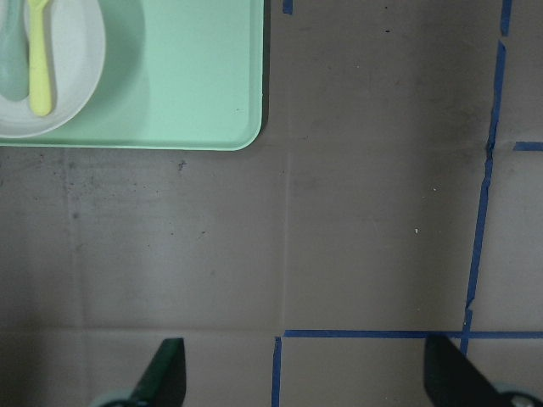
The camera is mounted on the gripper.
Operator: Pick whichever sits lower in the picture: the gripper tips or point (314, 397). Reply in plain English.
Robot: Point (314, 397) is lower in the picture.
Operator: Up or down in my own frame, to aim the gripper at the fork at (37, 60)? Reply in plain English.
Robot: In gripper coordinates, pointing straight at the fork at (37, 60) requires the gripper to move up.
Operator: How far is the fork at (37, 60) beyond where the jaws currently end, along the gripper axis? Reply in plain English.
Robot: Depth-wise, along the approach, the fork at (37, 60) lies in front of the fingers by 10.7in.
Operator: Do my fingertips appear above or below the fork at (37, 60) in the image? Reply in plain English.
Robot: In the image, the fingertips are below the fork at (37, 60).
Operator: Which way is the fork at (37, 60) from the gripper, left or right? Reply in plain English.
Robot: With the gripper as reference, the fork at (37, 60) sits to the left.
